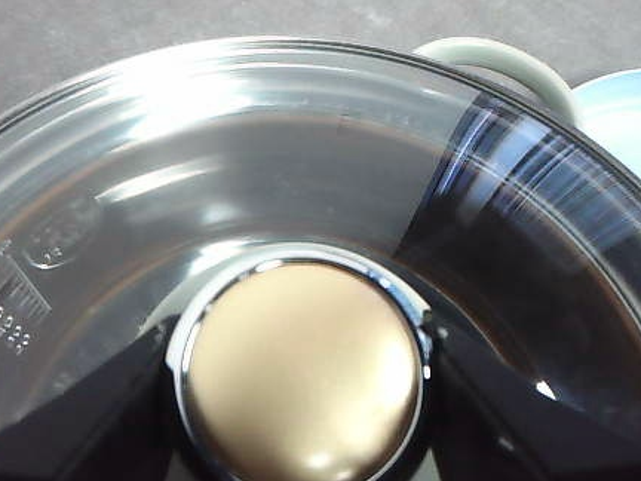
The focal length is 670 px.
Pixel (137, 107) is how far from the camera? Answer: 20.3 centimetres
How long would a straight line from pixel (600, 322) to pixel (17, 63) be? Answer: 33.2 centimetres
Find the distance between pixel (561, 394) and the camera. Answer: 21.3 centimetres
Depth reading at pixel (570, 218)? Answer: 20.4 centimetres
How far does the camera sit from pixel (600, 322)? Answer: 20.5 centimetres
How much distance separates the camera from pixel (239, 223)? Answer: 21.8 centimetres
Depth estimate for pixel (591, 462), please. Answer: 8.0 centimetres
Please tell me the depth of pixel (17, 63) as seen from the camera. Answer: 37.6 centimetres
